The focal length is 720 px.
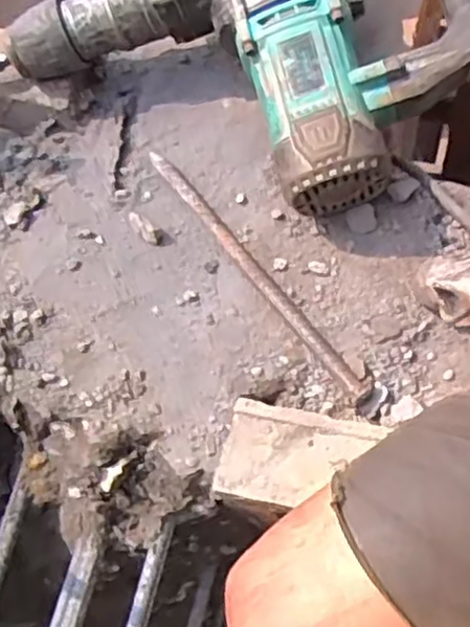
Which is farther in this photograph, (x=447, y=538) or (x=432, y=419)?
(x=432, y=419)

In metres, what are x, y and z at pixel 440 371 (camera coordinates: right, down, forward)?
(0.150, 0.043, 0.515)

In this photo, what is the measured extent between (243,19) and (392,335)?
0.252 metres

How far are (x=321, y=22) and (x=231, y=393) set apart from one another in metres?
0.269

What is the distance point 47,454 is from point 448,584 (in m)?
0.317

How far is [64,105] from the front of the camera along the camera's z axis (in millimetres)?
628

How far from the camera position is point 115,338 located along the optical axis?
0.555 m

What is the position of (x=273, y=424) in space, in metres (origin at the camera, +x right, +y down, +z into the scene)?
(0.028, 0.079, 0.500)

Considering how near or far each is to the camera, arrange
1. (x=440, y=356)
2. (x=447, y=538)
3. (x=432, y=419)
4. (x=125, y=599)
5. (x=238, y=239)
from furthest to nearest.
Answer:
(x=125, y=599)
(x=238, y=239)
(x=440, y=356)
(x=432, y=419)
(x=447, y=538)

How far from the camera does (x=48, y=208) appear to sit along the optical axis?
61.1 centimetres

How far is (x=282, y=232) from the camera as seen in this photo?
57.5 centimetres

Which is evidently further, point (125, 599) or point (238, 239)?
point (125, 599)

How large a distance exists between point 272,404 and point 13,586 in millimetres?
270

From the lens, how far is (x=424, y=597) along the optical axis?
369mm

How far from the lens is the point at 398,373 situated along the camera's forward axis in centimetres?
51.6

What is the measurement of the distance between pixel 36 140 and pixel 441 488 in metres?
0.471

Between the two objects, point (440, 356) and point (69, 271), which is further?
point (69, 271)

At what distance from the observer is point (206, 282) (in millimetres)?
569

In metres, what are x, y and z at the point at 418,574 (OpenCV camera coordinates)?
(0.098, 0.140, 0.371)

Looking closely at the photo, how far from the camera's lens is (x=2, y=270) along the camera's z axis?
59.6 centimetres

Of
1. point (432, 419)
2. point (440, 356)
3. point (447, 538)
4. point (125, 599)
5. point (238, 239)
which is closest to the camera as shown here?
point (447, 538)

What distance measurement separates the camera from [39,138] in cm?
66.0

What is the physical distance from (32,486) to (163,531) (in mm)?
111
